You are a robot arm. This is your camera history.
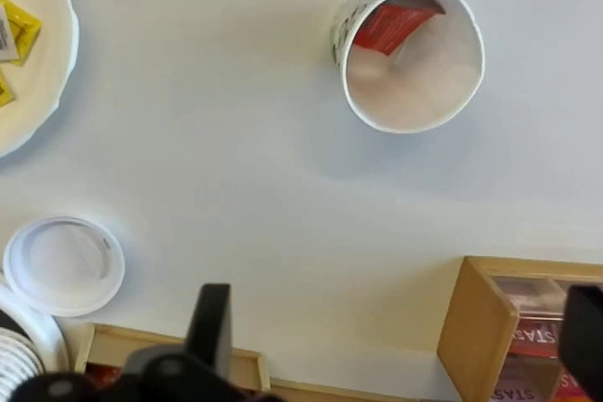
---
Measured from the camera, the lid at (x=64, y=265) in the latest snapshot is fifty-one centimetres away.
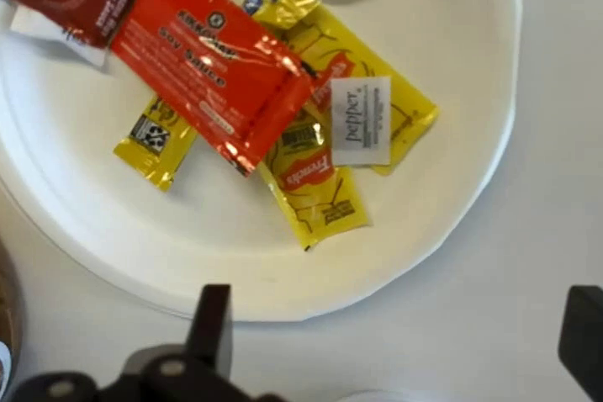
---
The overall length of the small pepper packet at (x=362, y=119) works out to four centimetres.
